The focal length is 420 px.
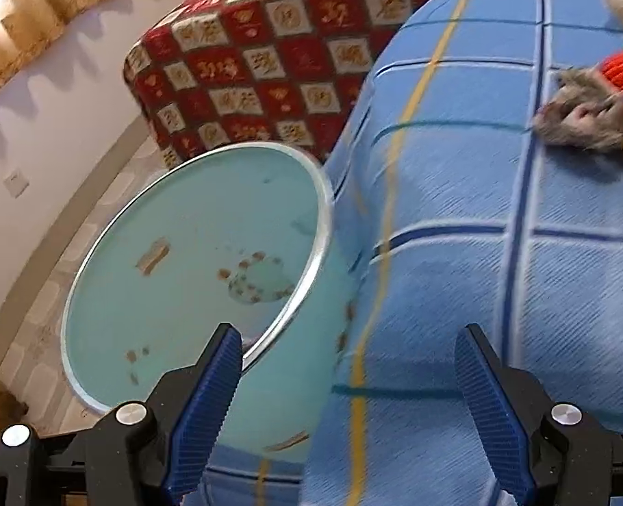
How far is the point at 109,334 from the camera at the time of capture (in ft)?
1.04

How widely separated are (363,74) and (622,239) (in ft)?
2.35

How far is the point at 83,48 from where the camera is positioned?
1.53 meters

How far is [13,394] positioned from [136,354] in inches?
51.44

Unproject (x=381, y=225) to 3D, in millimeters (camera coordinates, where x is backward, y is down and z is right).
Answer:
(-234, -15, 39)

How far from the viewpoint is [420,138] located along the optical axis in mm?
229

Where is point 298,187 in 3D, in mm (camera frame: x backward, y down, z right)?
(-310, -48, -10)

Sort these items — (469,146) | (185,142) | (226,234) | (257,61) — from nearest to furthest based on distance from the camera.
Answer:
(469,146) → (226,234) → (257,61) → (185,142)

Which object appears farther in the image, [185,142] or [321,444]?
[185,142]

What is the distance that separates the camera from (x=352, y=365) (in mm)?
216

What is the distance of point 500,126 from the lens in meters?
0.21

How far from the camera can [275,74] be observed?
0.84 meters

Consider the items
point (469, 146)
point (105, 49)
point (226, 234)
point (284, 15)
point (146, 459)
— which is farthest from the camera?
point (105, 49)

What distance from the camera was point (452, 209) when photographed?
0.623ft

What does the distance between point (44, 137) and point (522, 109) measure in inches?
70.26

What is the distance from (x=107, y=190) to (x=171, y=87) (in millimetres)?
958

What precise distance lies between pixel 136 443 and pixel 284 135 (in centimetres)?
97.1

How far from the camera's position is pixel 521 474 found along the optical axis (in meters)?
0.06

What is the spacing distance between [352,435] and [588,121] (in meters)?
0.20

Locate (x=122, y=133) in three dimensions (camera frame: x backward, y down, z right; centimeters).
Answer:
(-180.8, -55.0, -90.9)

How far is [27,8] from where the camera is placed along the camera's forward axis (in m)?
1.16

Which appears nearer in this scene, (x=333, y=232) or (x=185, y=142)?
(x=333, y=232)

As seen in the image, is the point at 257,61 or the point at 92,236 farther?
the point at 92,236
